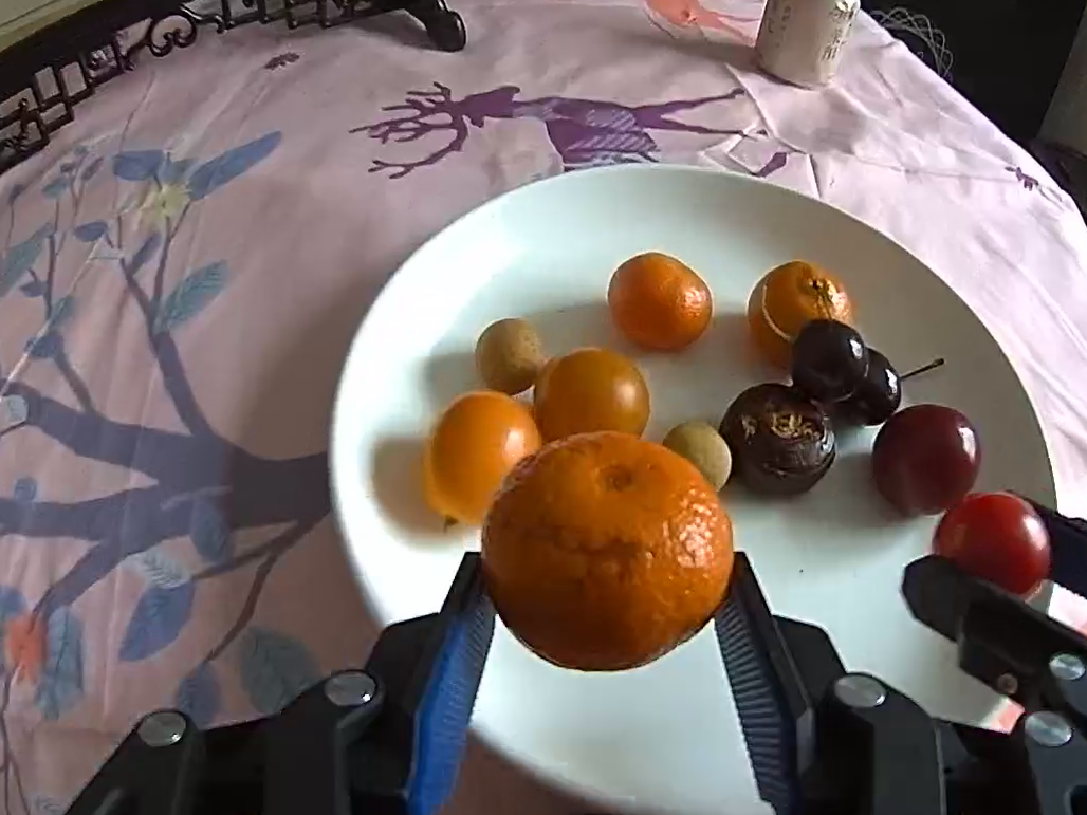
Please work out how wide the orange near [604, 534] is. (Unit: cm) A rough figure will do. 4 cm.
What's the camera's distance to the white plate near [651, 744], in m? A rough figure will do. 0.16 m.
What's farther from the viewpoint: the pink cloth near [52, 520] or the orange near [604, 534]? The pink cloth.
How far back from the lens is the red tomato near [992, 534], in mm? 127 mm.
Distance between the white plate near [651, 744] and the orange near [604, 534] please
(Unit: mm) 96 mm.
